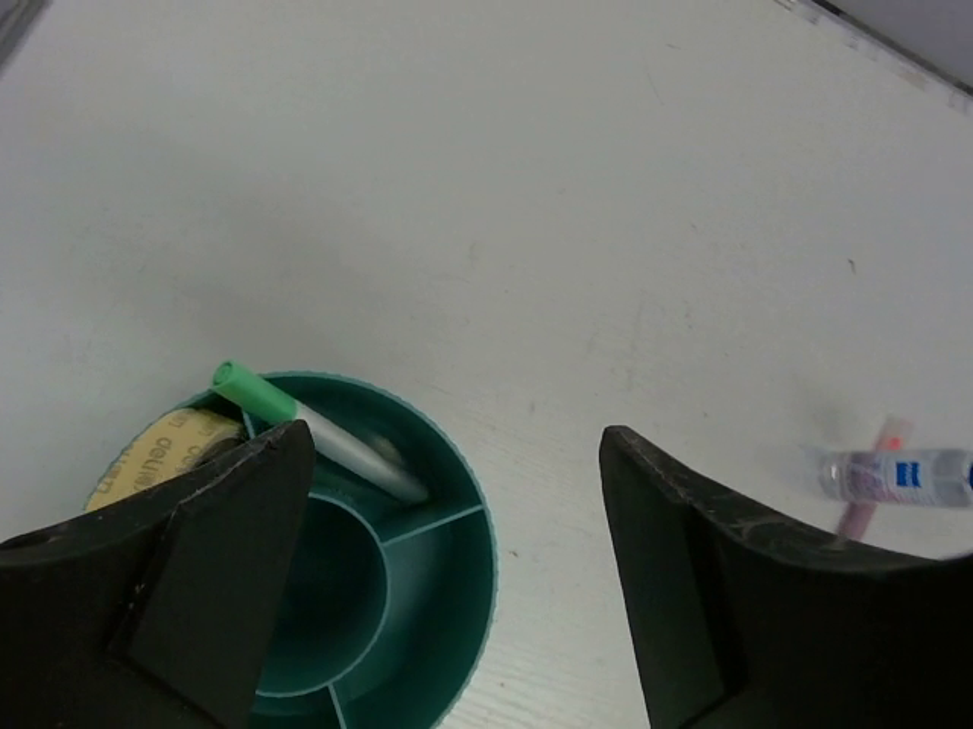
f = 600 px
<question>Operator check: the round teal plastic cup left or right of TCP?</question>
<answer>Left.</answer>
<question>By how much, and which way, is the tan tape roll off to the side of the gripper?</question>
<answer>Left: 3.4 inches.</answer>
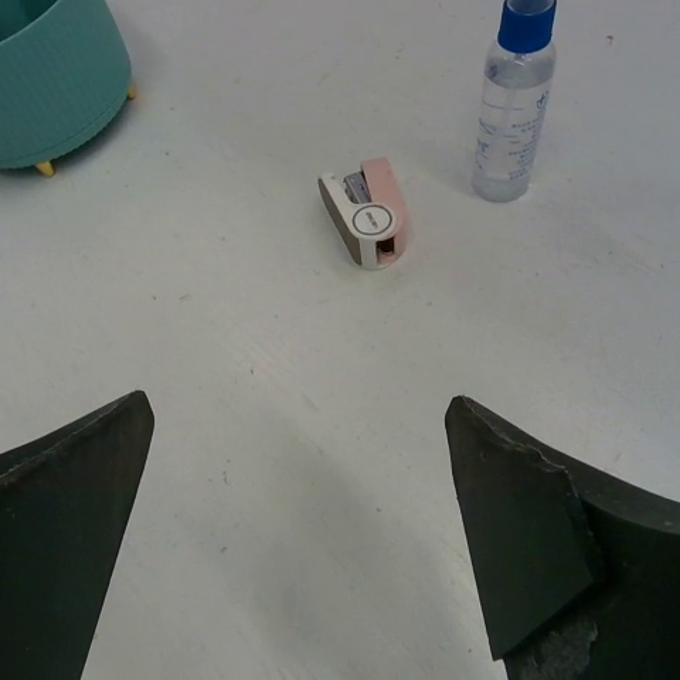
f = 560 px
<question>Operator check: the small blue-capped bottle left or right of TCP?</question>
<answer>Right.</answer>
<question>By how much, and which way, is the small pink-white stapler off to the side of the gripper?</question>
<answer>Right: 1.2 inches.</answer>
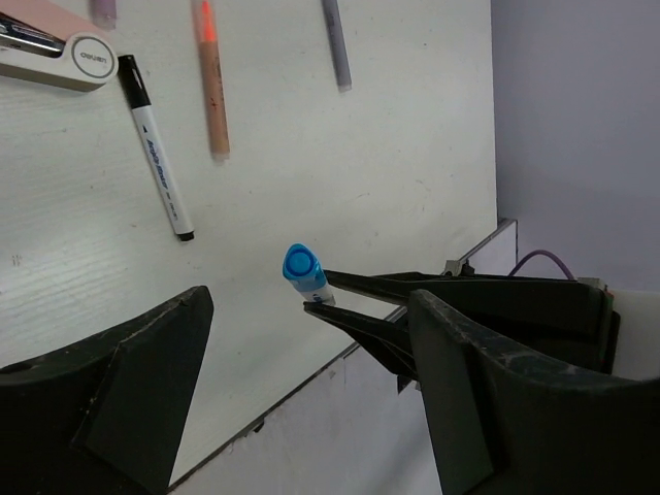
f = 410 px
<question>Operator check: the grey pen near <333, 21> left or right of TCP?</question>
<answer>Right.</answer>
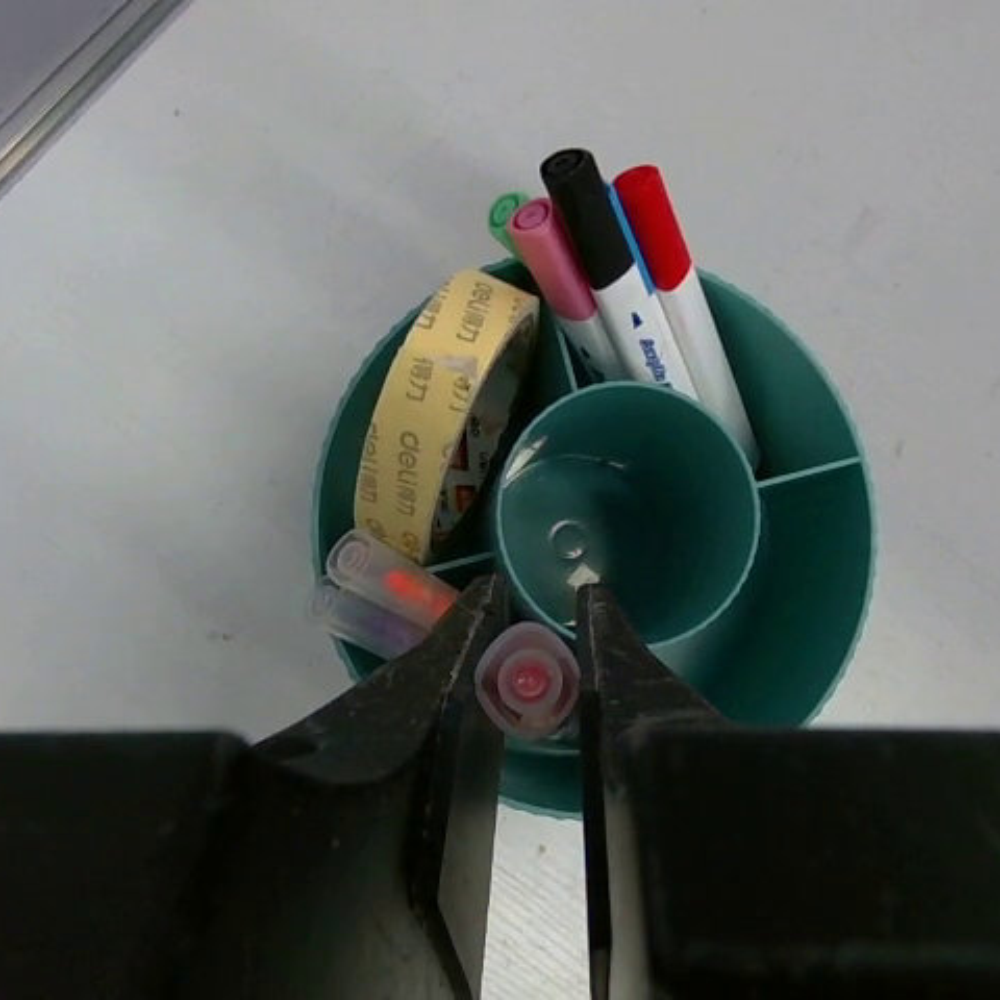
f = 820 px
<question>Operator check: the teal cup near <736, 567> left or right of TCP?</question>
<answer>Right.</answer>
